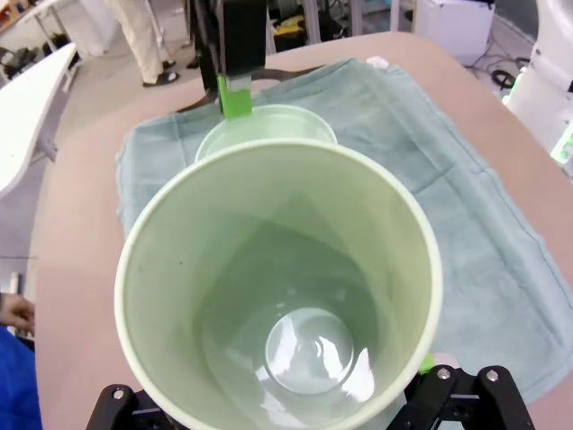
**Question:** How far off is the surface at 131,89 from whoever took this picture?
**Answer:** roughly 2.212 meters

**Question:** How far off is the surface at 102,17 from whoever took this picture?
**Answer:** roughly 2.802 meters

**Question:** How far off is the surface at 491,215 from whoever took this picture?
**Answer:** roughly 0.242 meters

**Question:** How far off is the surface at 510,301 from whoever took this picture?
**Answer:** roughly 0.207 meters

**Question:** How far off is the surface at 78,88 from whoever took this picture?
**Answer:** roughly 2.470 meters

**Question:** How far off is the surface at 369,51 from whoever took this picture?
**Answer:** roughly 0.421 meters

